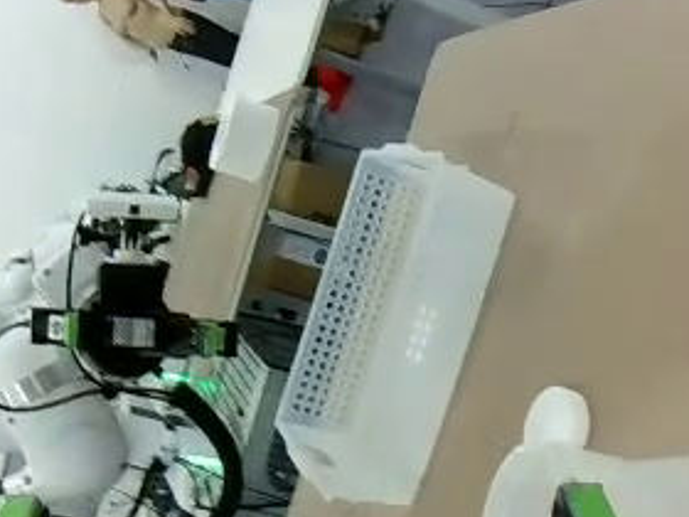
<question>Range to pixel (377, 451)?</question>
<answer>70.4 centimetres.</answer>
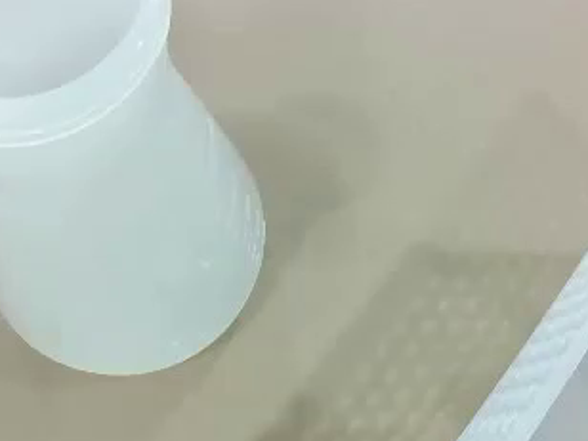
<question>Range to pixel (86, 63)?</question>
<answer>10.6 centimetres.</answer>
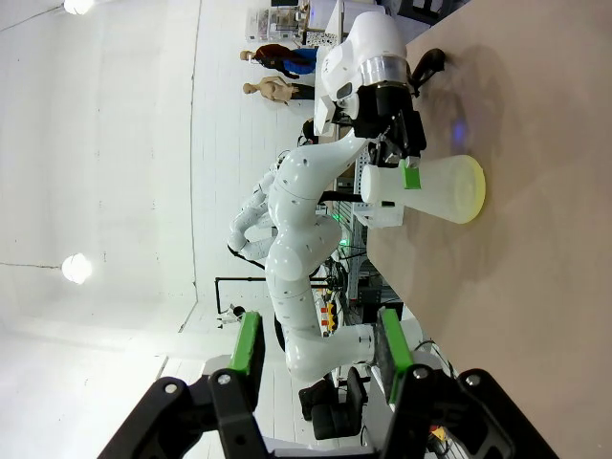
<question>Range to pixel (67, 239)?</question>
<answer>371.9 centimetres.</answer>
